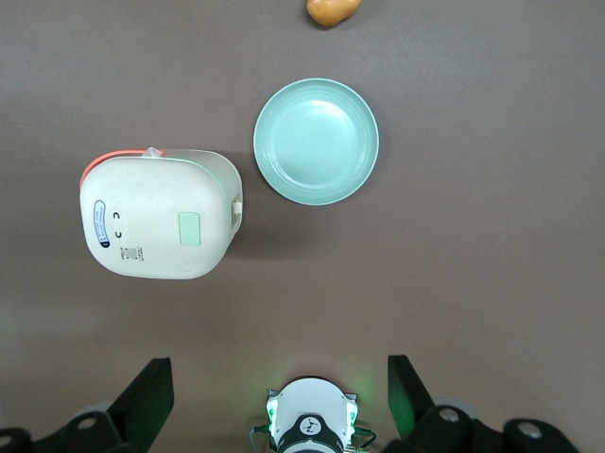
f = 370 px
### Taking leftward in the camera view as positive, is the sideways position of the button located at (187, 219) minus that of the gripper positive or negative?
positive

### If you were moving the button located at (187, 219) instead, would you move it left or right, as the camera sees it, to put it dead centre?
right

